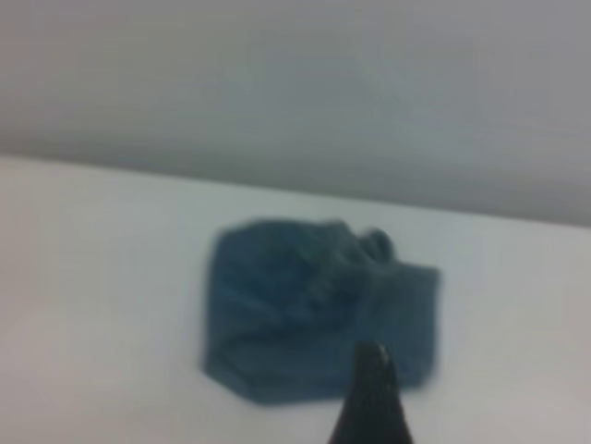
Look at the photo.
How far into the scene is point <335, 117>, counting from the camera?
0.924 metres.
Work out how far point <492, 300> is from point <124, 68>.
0.684 metres.
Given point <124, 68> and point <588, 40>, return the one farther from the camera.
Point <124, 68>.
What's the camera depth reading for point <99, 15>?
0.874 metres.
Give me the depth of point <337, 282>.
0.678 metres.
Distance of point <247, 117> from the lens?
0.965 metres.
